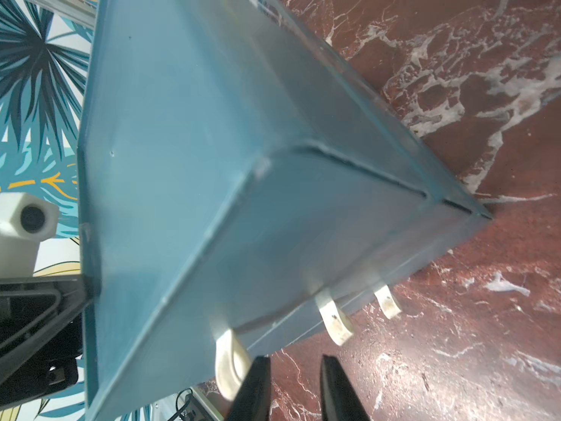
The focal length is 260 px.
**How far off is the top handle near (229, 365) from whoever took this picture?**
~103 mm

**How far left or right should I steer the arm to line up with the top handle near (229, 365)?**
27 mm left

